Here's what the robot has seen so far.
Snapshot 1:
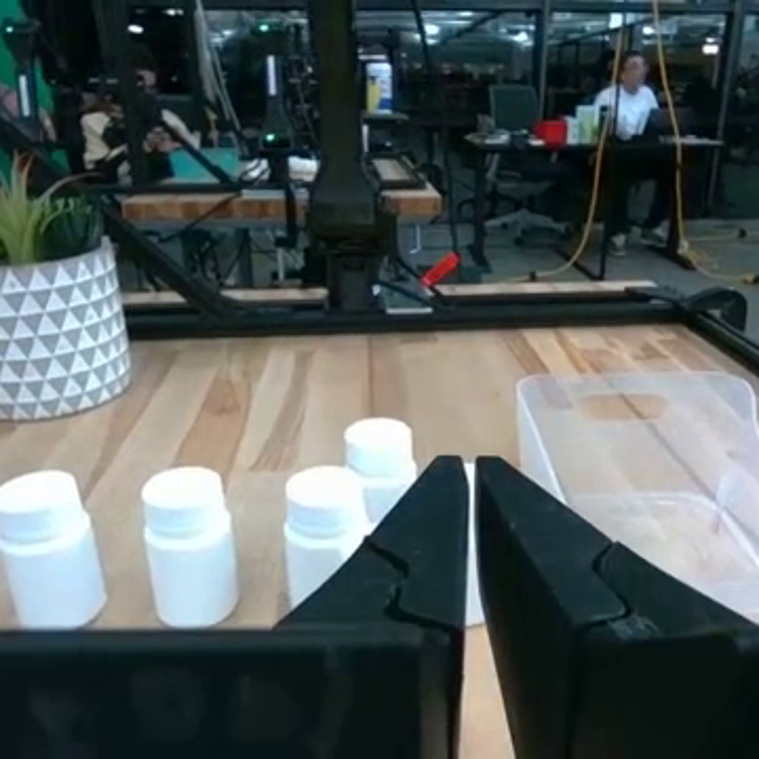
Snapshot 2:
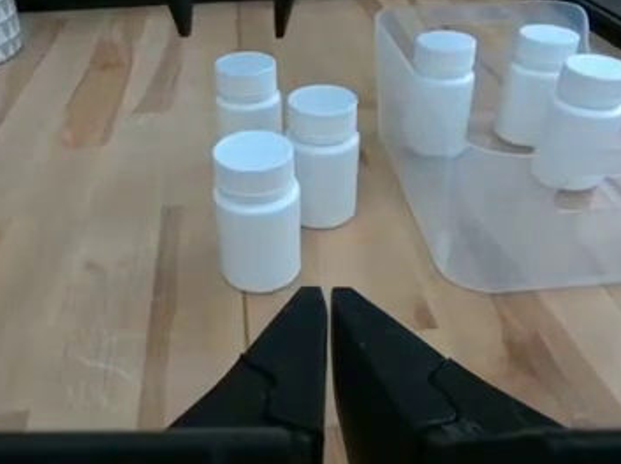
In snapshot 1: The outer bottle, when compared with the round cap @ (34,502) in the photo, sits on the right.
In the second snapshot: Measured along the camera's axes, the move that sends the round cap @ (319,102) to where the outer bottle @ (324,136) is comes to 0.2 centimetres right, 1.8 centimetres down and 0.4 centimetres back.
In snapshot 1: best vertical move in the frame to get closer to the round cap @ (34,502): down
